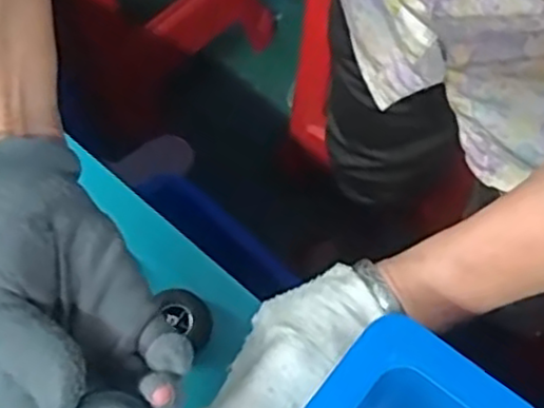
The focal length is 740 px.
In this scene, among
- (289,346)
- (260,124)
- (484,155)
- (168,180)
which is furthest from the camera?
(260,124)

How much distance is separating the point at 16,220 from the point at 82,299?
4.4 cm

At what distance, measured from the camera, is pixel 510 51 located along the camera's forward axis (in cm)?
41.3

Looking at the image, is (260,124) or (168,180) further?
(260,124)

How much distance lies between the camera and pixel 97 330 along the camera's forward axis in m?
0.328

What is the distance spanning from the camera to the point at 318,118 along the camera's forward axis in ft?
3.616

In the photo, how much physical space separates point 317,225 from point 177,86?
348 millimetres

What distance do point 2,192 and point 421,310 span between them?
0.678ft

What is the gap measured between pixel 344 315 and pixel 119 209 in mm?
150

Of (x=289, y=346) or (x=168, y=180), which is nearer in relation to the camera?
(x=289, y=346)

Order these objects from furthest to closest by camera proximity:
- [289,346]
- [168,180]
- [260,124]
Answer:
[260,124] → [168,180] → [289,346]

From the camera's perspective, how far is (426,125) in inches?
28.40

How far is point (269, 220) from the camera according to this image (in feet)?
4.075

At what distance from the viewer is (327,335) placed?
1.193ft

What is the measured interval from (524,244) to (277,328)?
0.426 feet

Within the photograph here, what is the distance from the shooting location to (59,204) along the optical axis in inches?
12.86

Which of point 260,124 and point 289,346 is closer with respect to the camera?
point 289,346

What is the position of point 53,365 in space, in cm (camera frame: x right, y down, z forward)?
(-8.4, 6.3, 29.3)

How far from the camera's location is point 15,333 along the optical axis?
29.1cm

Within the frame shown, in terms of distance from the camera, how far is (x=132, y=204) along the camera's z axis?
0.438m

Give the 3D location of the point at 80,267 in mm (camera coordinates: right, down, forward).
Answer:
(-82, 28, 329)

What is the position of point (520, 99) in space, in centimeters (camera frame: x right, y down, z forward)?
(15.7, -6.6, 45.9)
